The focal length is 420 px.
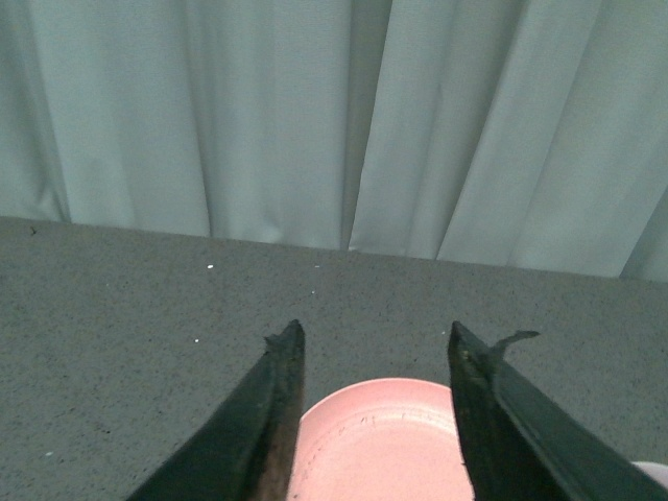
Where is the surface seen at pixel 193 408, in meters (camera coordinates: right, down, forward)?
(-0.127, 0.139, 0.378)

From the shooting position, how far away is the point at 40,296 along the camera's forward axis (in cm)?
48.4

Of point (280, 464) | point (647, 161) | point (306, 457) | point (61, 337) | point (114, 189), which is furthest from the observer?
point (114, 189)

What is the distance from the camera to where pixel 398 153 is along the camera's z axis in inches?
20.01

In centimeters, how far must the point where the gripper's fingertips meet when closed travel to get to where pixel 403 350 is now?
37.0

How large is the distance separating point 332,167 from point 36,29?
0.370 m

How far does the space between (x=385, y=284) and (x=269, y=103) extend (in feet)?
0.881

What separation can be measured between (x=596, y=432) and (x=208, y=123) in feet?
1.777

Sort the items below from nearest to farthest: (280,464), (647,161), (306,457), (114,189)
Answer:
(280,464), (306,457), (647,161), (114,189)

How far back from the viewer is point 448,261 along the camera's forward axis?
0.604m

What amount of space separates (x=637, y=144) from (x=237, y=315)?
1.675ft

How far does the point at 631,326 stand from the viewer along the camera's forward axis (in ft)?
1.708

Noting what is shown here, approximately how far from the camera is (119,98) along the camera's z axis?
1.643 feet

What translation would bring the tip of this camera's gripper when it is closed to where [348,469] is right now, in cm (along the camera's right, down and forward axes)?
(0.2, 15.3, 23.2)

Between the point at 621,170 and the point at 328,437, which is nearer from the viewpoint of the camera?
the point at 328,437

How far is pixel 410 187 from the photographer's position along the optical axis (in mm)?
541

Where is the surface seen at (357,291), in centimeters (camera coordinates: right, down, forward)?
(3.1, 4.5, 53.5)

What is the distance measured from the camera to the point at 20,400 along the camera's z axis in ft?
1.221

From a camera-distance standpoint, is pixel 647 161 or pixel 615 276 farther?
pixel 615 276

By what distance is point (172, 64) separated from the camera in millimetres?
475

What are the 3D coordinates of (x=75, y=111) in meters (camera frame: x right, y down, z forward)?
(-0.322, -0.182, 0.515)

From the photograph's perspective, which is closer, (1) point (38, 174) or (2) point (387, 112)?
(2) point (387, 112)

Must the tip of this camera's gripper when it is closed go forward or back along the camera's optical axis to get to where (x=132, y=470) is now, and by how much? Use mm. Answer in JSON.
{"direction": "forward", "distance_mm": 226}

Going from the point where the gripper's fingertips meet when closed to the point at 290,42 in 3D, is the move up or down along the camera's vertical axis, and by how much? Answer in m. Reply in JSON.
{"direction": "up", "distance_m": 0.253}

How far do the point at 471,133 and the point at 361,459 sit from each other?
1.253 ft

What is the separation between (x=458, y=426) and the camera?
9.1 cm

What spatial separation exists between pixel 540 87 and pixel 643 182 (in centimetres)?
19.5
